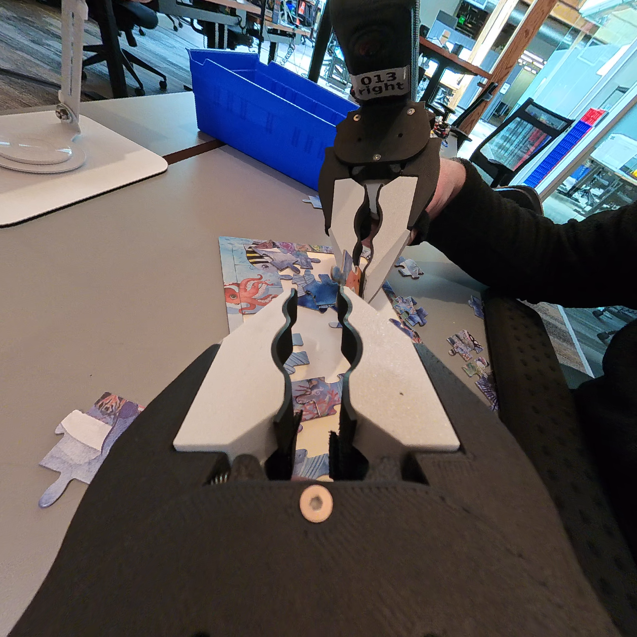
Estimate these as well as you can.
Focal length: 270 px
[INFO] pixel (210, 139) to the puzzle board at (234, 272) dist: 32.8 cm
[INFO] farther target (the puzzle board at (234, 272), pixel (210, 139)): pixel (210, 139)
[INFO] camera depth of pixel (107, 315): 21.3 cm
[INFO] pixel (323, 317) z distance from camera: 29.0 cm
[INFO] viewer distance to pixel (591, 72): 379.9 cm
